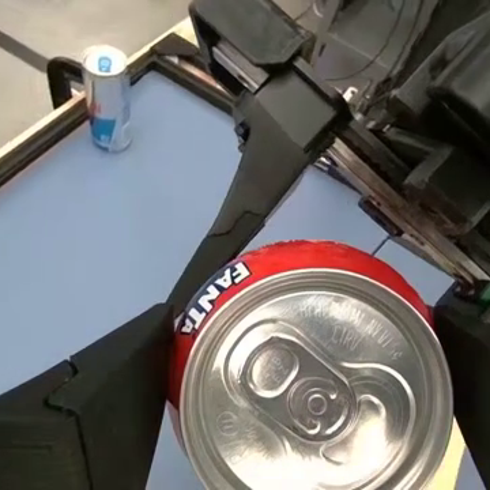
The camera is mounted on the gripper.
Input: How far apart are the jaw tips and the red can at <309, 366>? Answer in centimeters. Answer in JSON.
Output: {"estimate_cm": 1.6}
